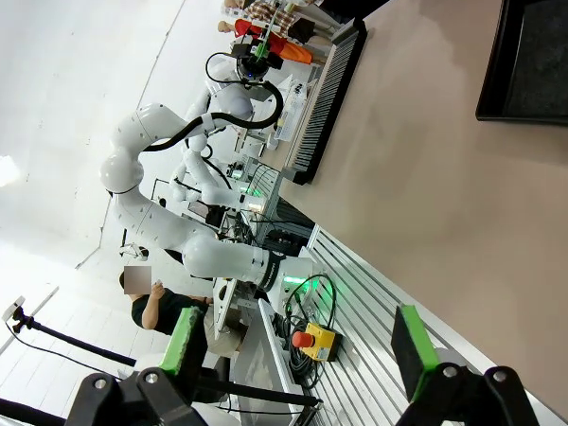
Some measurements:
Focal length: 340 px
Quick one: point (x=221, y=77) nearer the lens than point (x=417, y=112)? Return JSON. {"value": false}
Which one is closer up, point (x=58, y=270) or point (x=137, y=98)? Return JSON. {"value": "point (x=58, y=270)"}
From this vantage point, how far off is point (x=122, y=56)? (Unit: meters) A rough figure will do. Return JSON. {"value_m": 4.3}
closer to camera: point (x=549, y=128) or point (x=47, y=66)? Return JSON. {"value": "point (x=549, y=128)"}
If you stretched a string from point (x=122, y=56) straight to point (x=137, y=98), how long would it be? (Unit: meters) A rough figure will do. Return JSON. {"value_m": 0.7}
